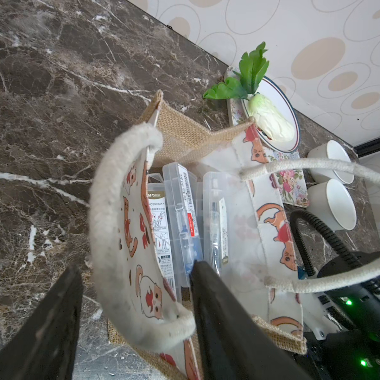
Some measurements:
nearer item, point (376, 222) vs point (133, 345): point (133, 345)
nearer item, point (289, 294) vs point (185, 67): point (289, 294)
nearer item, point (122, 171) vs point (178, 20): point (122, 171)
estimated depth of point (41, 23) (millimeters): 286
distance point (376, 222) to point (185, 67) (millimeters): 769
point-to-point distance point (289, 294)–point (133, 345) (millimeters): 197
point (122, 171) / point (41, 23) distance (millimeters): 380
